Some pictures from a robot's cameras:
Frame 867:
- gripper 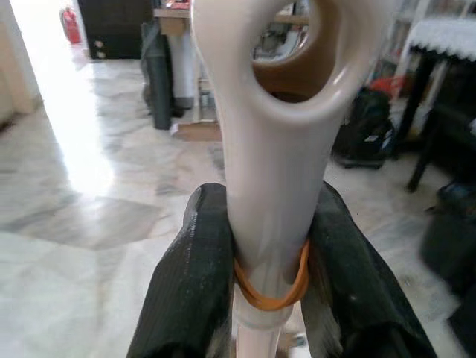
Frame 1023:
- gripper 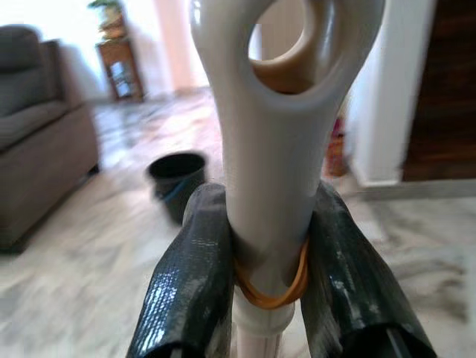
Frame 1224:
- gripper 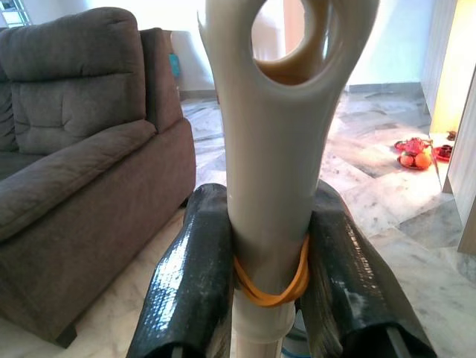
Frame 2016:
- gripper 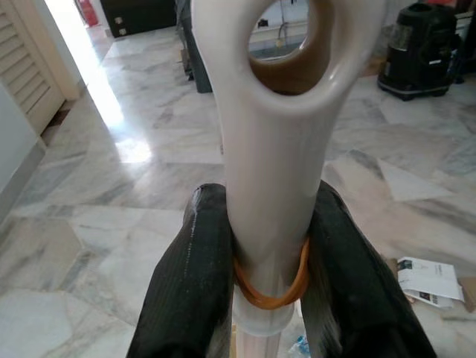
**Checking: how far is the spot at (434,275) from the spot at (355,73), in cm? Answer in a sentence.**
The vector from the spot at (434,275) to the spot at (355,73) has a length of 93.3 centimetres.

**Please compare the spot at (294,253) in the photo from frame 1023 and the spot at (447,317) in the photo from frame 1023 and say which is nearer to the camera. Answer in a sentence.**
Looking at the spot at (294,253) in the photo from frame 1023 and the spot at (447,317) in the photo from frame 1023, what sits nearer the lens is the spot at (294,253) in the photo from frame 1023.

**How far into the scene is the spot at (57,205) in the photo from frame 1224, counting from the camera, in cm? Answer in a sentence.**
The camera's distance to the spot at (57,205) in the photo from frame 1224 comes out to 86.0 centimetres.

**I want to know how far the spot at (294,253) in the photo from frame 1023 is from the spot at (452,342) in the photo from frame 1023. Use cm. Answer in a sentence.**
Going straight from the spot at (294,253) in the photo from frame 1023 to the spot at (452,342) in the photo from frame 1023 covers 108.3 centimetres.

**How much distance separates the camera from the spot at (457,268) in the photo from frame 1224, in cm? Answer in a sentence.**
The distance between the lens and the spot at (457,268) in the photo from frame 1224 is 103.9 centimetres.

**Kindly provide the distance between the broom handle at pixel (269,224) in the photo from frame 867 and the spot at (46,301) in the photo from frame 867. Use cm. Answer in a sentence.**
In the real scene, the broom handle at pixel (269,224) in the photo from frame 867 and the spot at (46,301) in the photo from frame 867 are separated by 116.5 centimetres, point to point.

